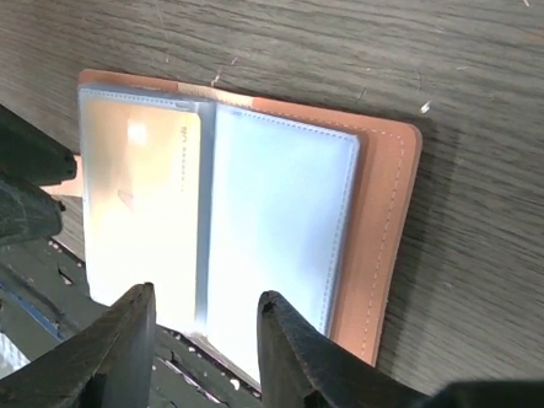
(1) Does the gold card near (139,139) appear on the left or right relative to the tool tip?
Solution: Left
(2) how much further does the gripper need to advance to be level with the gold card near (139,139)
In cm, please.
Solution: Approximately 7.7 cm
